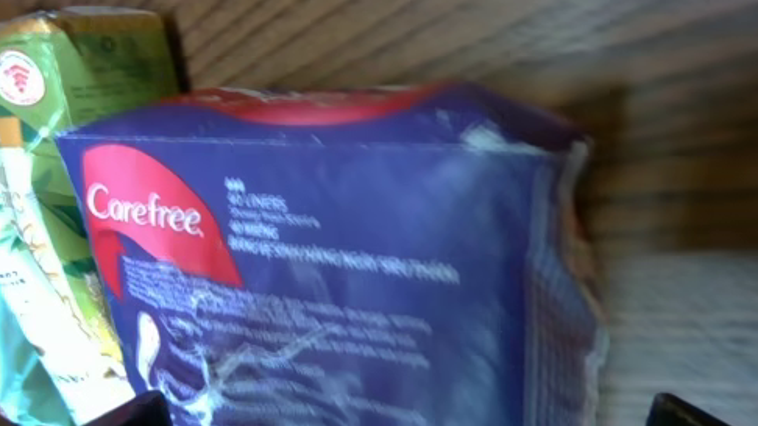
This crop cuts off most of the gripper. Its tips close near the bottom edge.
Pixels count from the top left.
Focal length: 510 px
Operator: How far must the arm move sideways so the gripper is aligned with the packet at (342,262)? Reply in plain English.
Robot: My estimate is 1.1 cm to the left.
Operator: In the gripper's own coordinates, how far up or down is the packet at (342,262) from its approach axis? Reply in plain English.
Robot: The packet at (342,262) is 2.9 cm up.
